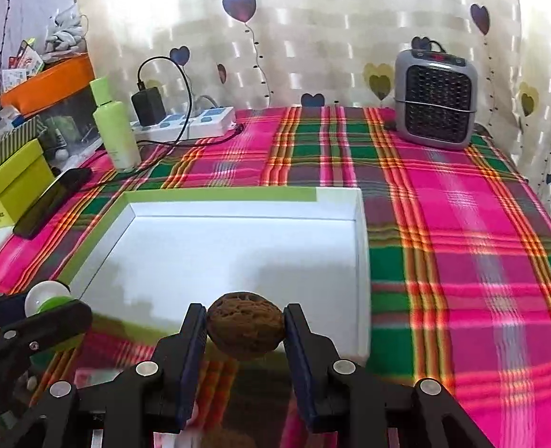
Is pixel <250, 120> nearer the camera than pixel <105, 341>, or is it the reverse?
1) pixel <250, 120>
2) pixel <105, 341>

2)

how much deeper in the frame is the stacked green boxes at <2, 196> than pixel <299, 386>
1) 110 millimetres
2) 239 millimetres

2)

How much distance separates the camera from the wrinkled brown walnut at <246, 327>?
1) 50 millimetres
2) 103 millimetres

2)

